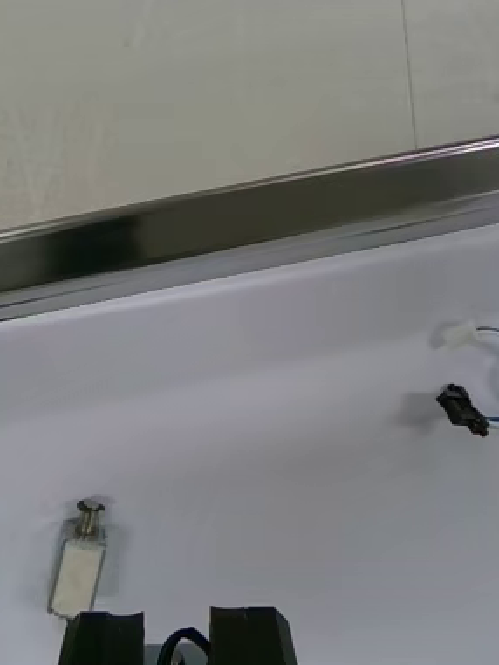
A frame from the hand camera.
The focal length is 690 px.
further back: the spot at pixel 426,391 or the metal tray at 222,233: the spot at pixel 426,391
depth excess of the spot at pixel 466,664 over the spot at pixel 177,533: 0.031 m
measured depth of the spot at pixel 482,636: 0.209 m
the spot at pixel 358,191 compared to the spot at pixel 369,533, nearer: the spot at pixel 358,191
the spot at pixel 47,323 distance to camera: 0.158 m
